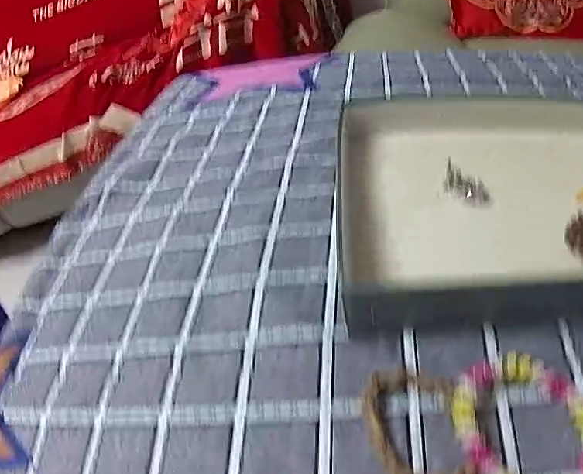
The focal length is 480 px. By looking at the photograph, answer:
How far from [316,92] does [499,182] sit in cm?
24.0

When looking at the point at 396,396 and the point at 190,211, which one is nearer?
the point at 396,396

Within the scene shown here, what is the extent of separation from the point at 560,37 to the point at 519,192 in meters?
0.872

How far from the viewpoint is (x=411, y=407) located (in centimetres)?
19.2

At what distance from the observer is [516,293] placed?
0.647 feet

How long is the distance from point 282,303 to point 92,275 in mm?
149

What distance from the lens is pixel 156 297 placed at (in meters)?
0.282

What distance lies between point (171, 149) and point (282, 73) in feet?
0.605

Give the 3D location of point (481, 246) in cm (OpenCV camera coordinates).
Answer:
(10.7, 0.3, 25.7)

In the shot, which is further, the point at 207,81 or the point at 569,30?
the point at 569,30

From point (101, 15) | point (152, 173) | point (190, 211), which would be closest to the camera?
point (190, 211)

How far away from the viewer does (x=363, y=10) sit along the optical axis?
5.024 feet

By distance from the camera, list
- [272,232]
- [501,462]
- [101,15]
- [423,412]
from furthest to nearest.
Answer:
[101,15] > [272,232] > [423,412] > [501,462]

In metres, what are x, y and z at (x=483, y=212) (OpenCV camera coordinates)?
(0.117, -0.019, 0.281)

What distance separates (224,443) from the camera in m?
0.197

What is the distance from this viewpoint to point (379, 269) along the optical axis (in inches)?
10.12

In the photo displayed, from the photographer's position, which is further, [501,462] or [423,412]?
[423,412]

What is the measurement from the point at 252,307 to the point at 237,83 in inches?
14.81

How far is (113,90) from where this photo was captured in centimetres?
103.4

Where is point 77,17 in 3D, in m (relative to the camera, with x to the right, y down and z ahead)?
(-0.767, -0.802, 1.438)

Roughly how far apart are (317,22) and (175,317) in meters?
0.837

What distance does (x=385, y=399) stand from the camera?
0.197m

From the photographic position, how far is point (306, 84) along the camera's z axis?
0.507 meters
